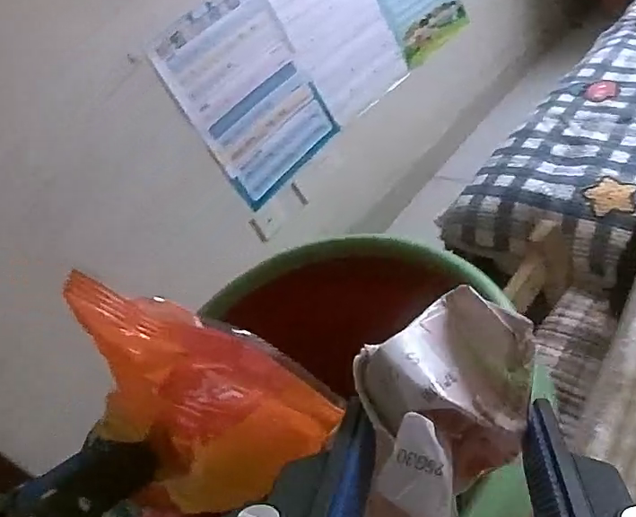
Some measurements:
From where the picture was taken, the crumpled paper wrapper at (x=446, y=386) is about 0.10 m away.
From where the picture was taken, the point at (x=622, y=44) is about 1.09 m away.
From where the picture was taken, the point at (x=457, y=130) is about 2.04 m away.
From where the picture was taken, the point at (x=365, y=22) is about 1.69 m away.
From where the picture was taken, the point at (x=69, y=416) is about 1.34 m away.
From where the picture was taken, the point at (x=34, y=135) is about 1.18 m away.
